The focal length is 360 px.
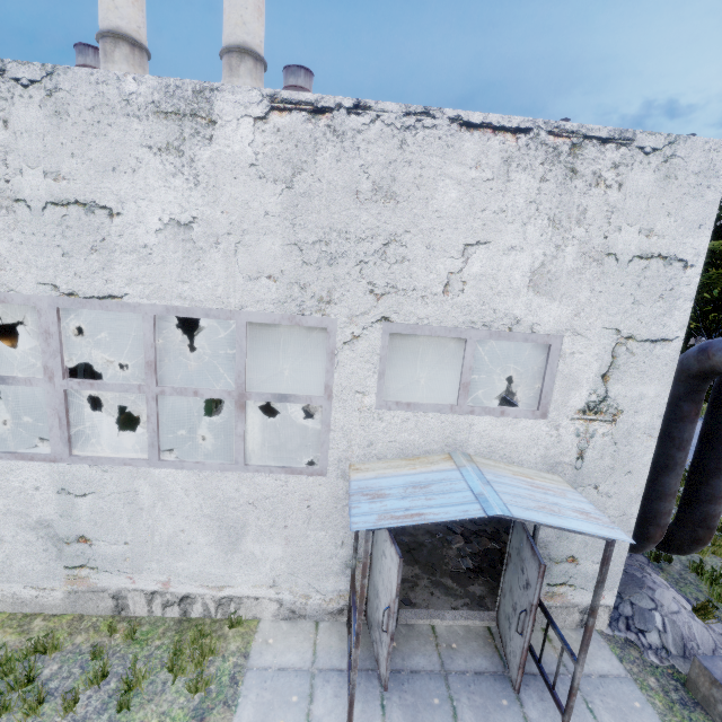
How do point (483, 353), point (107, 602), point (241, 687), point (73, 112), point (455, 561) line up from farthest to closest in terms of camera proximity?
point (483, 353) > point (455, 561) > point (107, 602) > point (241, 687) > point (73, 112)

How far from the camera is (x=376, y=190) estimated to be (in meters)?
4.83

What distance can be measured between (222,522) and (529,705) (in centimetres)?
522

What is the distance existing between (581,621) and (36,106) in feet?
37.1

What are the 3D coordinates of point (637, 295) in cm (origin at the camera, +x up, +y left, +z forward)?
(96, -404, 527)

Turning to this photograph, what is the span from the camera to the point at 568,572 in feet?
20.4

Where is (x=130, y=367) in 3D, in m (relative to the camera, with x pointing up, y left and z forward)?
(-0.20, 7.47, 11.70)

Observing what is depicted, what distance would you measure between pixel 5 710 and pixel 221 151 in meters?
7.63

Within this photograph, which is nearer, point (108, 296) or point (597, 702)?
point (108, 296)

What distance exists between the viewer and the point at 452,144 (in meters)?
4.75

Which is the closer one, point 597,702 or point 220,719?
point 220,719

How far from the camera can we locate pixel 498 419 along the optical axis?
558 cm

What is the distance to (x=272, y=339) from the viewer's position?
23359 mm

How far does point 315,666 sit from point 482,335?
18.3ft

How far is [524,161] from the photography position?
15.9 feet

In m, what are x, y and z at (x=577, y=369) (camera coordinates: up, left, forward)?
(-0.13, -3.27, 5.46)

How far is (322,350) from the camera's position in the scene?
46.5ft

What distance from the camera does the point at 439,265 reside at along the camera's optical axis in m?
5.07

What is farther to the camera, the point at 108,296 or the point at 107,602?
the point at 107,602

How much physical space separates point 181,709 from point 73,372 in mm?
17934

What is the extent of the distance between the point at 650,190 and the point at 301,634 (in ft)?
28.0

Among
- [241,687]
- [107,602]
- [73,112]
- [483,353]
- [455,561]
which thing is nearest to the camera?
[73,112]

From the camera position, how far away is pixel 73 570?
229 inches
